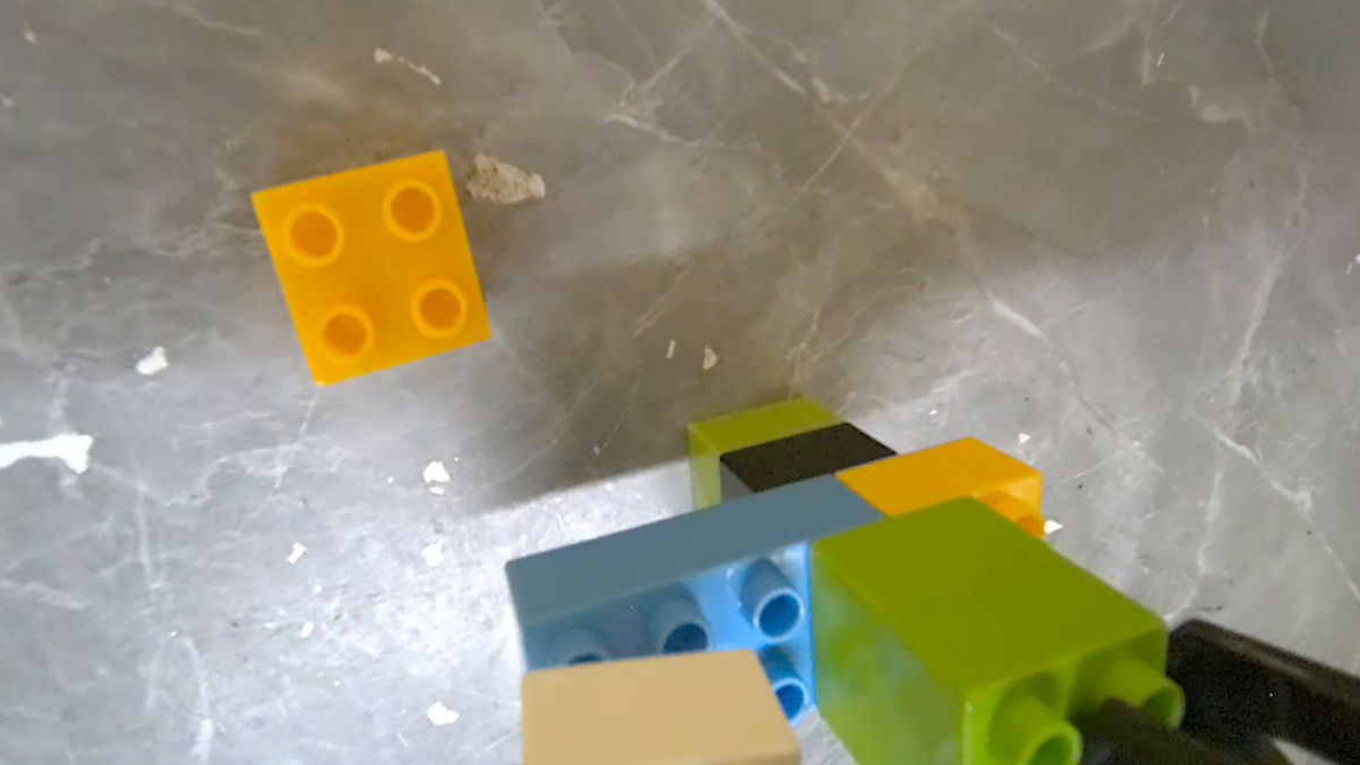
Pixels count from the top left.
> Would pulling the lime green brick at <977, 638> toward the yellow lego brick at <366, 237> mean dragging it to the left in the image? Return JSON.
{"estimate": "yes"}
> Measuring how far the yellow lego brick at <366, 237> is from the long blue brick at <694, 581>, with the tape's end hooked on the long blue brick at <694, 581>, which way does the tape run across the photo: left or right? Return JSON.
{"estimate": "left"}
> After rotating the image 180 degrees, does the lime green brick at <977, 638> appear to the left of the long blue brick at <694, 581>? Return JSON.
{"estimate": "yes"}
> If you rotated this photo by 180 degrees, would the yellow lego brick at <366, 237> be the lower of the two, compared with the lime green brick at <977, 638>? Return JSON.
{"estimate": "yes"}
